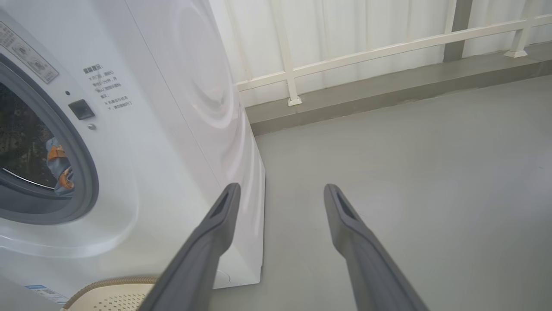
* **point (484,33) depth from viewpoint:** 99 centimetres.
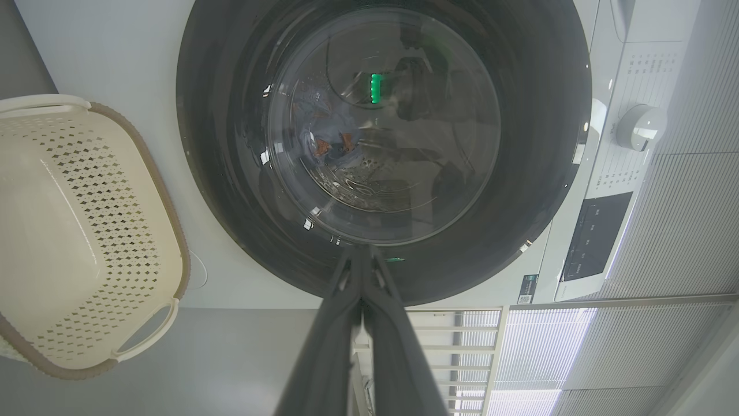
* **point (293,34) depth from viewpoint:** 31 centimetres.
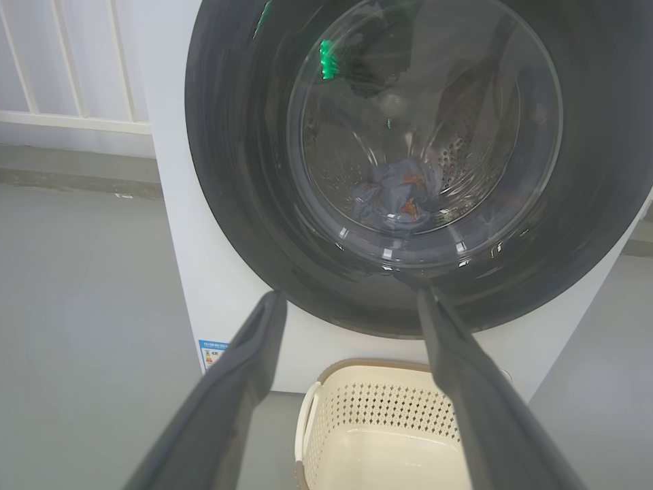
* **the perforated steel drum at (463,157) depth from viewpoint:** 37 centimetres.
